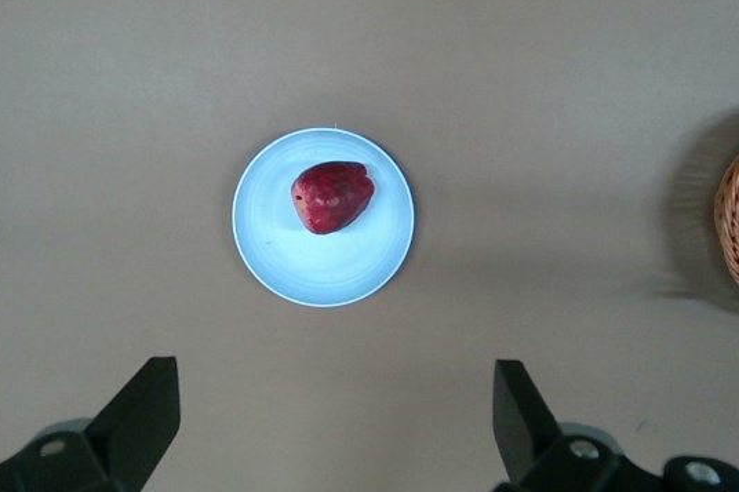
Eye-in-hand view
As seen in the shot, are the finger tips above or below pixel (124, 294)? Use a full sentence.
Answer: The finger tips appear below pixel (124, 294) in the shot.
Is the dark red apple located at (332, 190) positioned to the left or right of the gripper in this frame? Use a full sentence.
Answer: To line up with the dark red apple located at (332, 190), the gripper must shift left.
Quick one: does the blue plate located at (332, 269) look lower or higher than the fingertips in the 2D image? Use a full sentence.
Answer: In the 2D image, the blue plate located at (332, 269) appears higher than the fingertips.
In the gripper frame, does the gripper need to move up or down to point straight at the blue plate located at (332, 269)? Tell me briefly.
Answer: The gripper should go down.
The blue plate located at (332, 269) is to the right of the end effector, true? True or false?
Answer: False.
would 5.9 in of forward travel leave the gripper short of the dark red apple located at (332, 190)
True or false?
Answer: True.
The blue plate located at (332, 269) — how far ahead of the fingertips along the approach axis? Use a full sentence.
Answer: The forward offset of the blue plate located at (332, 269) from the gripper's fingertips along the tool axis is 17.3 in.
